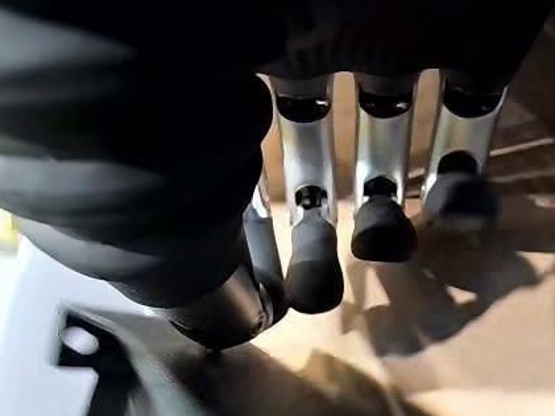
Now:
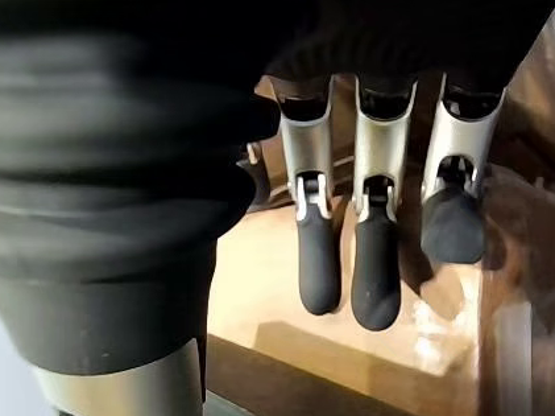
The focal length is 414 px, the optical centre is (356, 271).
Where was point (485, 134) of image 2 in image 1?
on the gripper
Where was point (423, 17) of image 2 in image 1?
on the gripper
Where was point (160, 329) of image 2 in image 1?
on the gripper
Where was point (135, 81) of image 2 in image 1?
on the gripper
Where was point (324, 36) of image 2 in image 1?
on the gripper
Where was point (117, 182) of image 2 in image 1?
on the gripper
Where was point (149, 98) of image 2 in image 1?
on the gripper
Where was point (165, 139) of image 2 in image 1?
on the gripper
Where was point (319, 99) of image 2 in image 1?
on the gripper
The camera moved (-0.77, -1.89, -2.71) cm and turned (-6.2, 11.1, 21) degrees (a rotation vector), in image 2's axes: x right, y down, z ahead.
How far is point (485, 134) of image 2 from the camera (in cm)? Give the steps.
In image 1: it moves with the camera, so can't triangulate
Depth by eye ~ 12.8 cm
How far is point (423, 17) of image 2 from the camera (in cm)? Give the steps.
In image 1: it moves with the camera, so can't triangulate
Depth by eye ~ 8.1 cm
